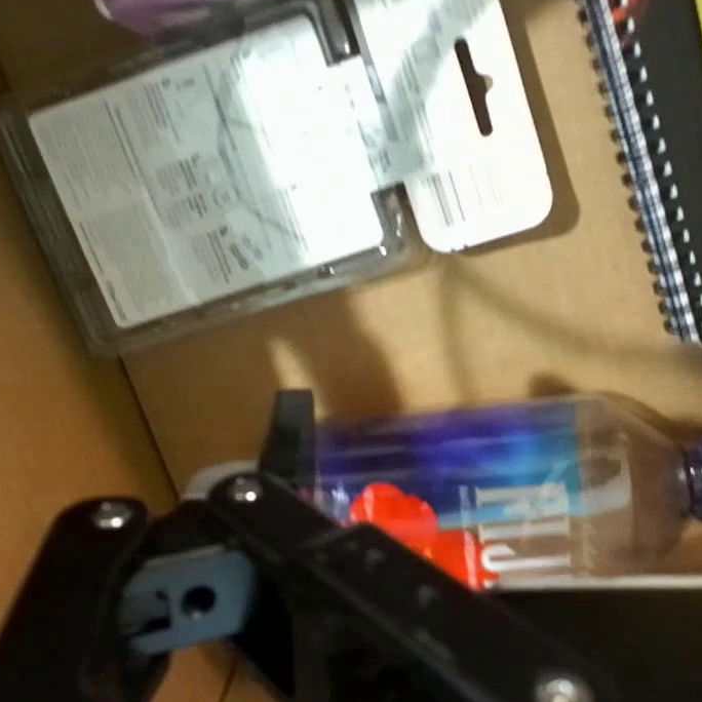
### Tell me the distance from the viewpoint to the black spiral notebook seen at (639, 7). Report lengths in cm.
25 centimeters.

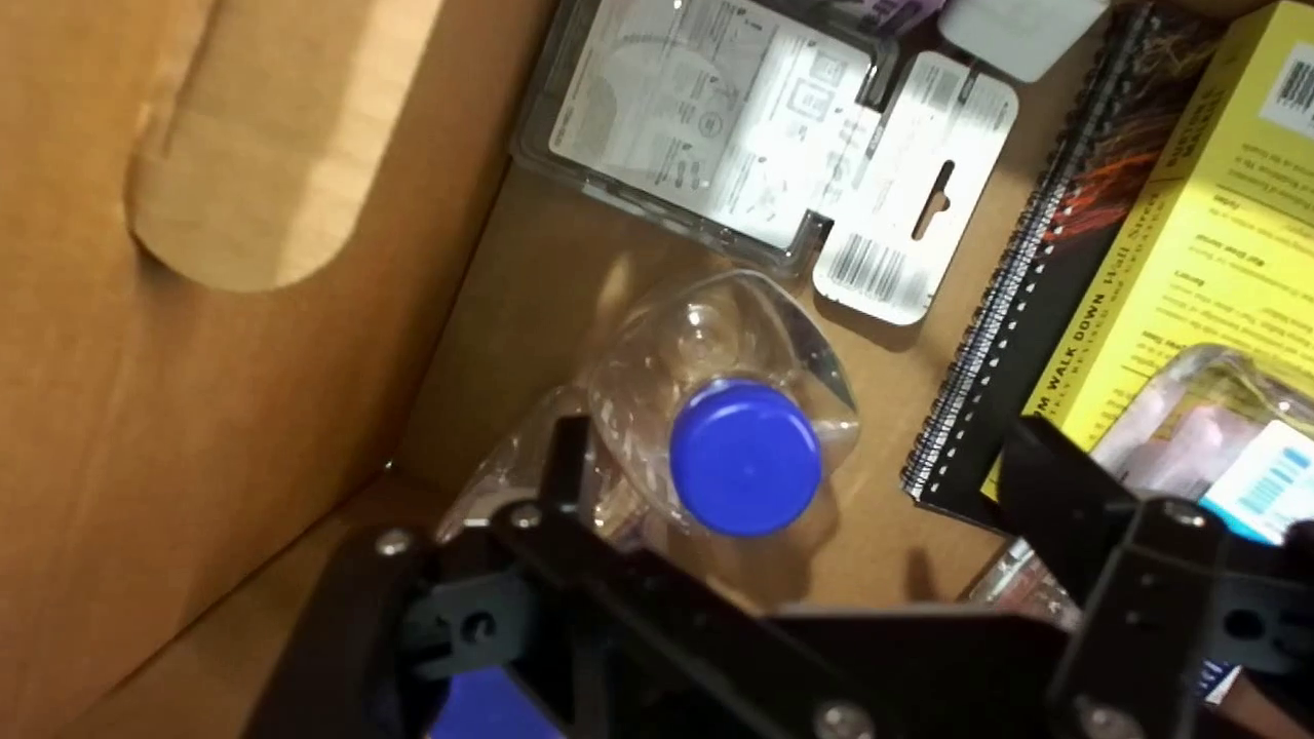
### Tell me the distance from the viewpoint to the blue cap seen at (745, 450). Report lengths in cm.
15 centimeters.

